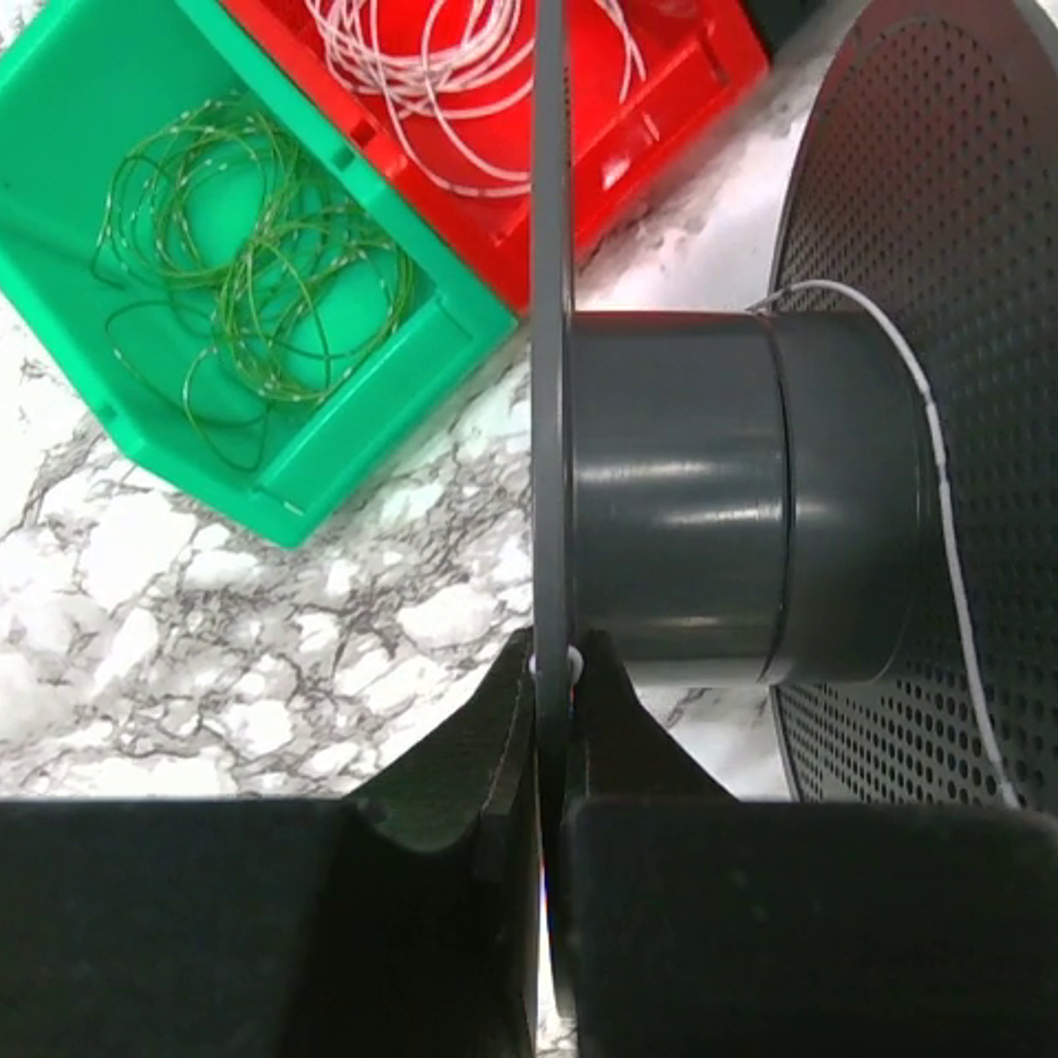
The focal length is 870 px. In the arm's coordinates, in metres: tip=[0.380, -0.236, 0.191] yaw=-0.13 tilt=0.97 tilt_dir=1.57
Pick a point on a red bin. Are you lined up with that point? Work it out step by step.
Red bin: pixel (675, 89)
Where the gripper would land if lowered vertically: (676, 630)
Offset right in the image ≈ 0.008 m
Offset up in the image ≈ 0.180 m
Image right, in the arm's axes = (cos(yaw), sin(yaw)) = (cos(-0.13), sin(-0.13)) = (0.992, -0.130)
Image up, in the arm's axes = (-sin(yaw), cos(yaw)) = (0.130, 0.992)
Move = offset right × image right + offset up × image up = 0.008 × (0.992, -0.130) + 0.180 × (0.130, 0.992) = (0.031, 0.178) m
New position = tip + move = (0.380, -0.236) + (0.031, 0.178) = (0.411, -0.058) m
Distance to move = √(0.031² + 0.178²) = 0.181 m
Lined up (within 0.02 m)? 0.181 ≥ 0.02, so no
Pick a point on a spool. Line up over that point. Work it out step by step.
Spool: pixel (686, 497)
Where the gripper would land if lowered vertically: (676, 630)
Offset right in the image ≈ 0.021 m
Offset up in the image ≈ 0.027 m
Image right, in the arm's axes = (cos(yaw), sin(yaw)) = (cos(-0.13), sin(-0.13)) = (0.992, -0.130)
Image up, in the arm's axes = (-sin(yaw), cos(yaw)) = (0.130, 0.992)
Move = offset right × image right + offset up × image up = 0.021 × (0.992, -0.130) + 0.027 × (0.130, 0.992) = (0.024, 0.024) m
New position = tip + move = (0.380, -0.236) + (0.024, 0.024) = (0.404, -0.212) m
Distance to move = √(0.024² + 0.024²) = 0.034 m
Lined up already (within 0.02 m)? 0.034 ≥ 0.02, so no
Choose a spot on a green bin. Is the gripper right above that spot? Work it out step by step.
Green bin: pixel (369, 424)
Where the gripper would land if lowered vertically: (676, 630)
Offset right in the image ≈ -0.103 m
Offset up in the image ≈ 0.073 m
Image right, in the arm's axes = (cos(yaw), sin(yaw)) = (cos(-0.13), sin(-0.13)) = (0.992, -0.130)
Image up, in the arm's axes = (-sin(yaw), cos(yaw)) = (0.130, 0.992)
Move = offset right × image right + offset up × image up = -0.103 × (0.992, -0.130) + 0.073 × (0.130, 0.992) = (-0.093, 0.086) m
New position = tip + move = (0.380, -0.236) + (-0.093, 0.086) = (0.287, -0.150) m
Distance to move = √((-0.093)² + 0.086²) = 0.127 m
Lined up (within 0.02 m)? 0.127 ≥ 0.02, so no
